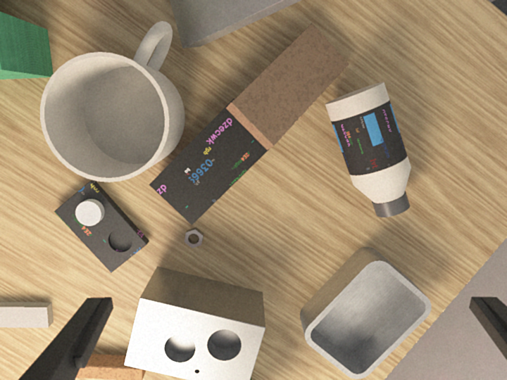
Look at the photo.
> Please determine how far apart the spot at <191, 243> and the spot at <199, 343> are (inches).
3.5 inches
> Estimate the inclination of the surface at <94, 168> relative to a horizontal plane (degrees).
90°
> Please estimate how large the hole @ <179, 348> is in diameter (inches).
1.0 inches
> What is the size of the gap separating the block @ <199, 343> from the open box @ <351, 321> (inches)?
1.6 inches
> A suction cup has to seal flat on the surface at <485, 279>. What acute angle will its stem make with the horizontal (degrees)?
0°
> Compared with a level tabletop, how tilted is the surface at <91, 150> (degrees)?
90°
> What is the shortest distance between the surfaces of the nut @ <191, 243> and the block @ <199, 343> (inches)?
1.2 inches
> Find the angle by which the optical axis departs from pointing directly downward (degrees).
11°
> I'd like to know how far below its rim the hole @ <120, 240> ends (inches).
0.2 inches
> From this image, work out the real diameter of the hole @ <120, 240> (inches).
0.9 inches
